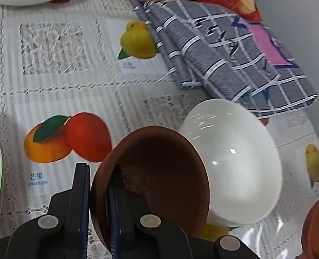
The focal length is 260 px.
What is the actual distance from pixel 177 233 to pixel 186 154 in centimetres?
5.8

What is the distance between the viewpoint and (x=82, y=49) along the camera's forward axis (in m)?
0.294

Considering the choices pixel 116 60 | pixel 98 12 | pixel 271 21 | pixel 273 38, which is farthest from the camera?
pixel 271 21

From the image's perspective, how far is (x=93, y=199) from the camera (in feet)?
0.328

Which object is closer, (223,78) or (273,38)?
(223,78)

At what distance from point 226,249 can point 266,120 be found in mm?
331

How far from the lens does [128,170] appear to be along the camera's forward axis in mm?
130

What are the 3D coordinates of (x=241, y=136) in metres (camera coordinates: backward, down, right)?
(-0.273, 0.008, 0.090)

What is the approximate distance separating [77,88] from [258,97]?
0.249 m

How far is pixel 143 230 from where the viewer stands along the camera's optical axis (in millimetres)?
77

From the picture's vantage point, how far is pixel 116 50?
1.034 feet

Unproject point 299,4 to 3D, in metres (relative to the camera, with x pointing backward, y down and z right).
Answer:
(-0.504, -0.276, 0.356)

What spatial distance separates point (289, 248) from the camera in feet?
0.938

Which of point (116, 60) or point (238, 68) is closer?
point (116, 60)

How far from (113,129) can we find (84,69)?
80 millimetres

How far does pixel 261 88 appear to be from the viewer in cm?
35.0

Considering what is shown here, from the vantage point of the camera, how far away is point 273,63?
39.6 centimetres

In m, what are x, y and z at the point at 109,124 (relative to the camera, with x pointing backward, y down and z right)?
(-0.260, -0.005, -0.051)

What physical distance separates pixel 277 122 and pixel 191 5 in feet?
0.719

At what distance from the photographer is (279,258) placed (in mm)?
273

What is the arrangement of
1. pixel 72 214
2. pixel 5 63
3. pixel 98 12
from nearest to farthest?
pixel 72 214 → pixel 5 63 → pixel 98 12

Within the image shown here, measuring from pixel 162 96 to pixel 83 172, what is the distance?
209 millimetres

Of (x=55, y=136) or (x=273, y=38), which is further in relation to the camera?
(x=273, y=38)
